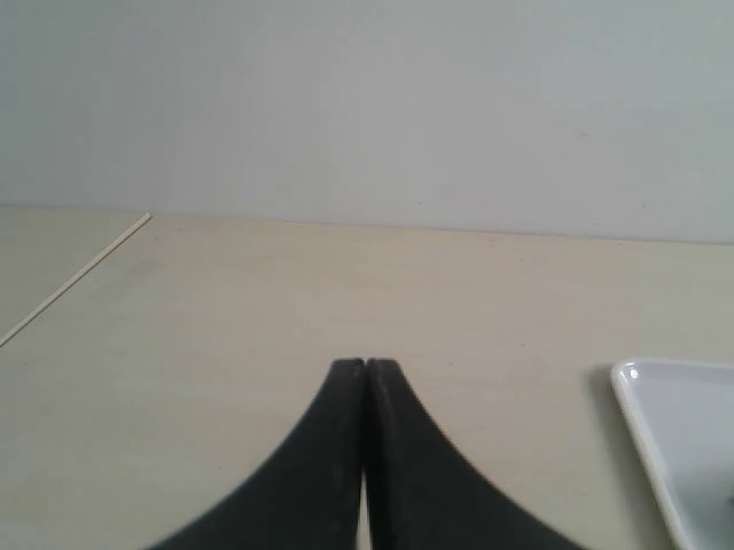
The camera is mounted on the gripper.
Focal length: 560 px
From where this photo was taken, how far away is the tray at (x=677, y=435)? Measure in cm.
38.5 cm
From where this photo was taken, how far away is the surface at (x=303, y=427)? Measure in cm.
8.7 cm
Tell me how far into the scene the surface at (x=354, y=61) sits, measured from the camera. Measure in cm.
58.7 cm
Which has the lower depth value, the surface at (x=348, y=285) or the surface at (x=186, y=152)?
the surface at (x=348, y=285)
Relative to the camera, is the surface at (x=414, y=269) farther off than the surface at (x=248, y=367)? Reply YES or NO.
YES
